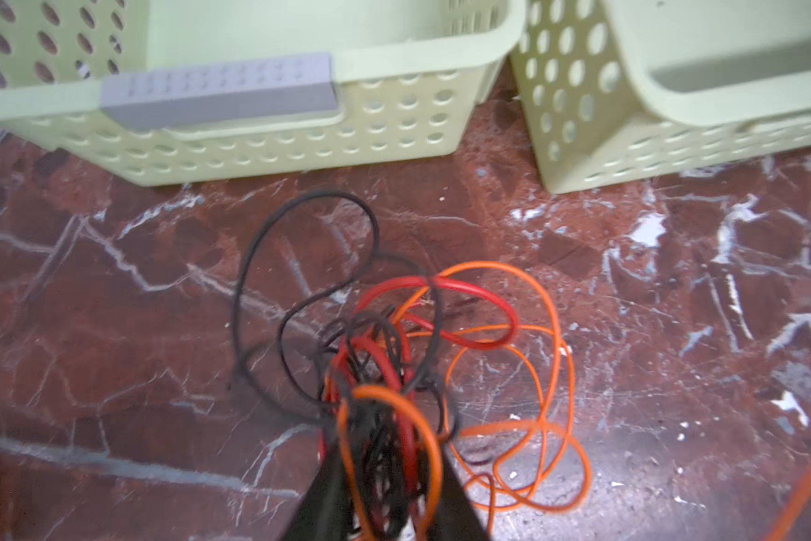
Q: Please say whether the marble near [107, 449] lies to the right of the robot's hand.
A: No.
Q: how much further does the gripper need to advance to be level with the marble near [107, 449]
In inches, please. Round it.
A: ~2 inches.
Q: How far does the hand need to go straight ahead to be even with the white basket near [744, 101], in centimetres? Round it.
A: ~4 centimetres.
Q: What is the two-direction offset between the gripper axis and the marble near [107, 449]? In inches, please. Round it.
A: Left 6 inches and down 3 inches.
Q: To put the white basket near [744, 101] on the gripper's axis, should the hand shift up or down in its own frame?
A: Up.
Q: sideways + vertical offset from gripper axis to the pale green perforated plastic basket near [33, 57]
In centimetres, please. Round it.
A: Left 15 centimetres and up 11 centimetres.
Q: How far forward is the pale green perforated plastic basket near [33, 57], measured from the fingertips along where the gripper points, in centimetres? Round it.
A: ~10 centimetres.
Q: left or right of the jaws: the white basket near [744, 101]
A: Right.
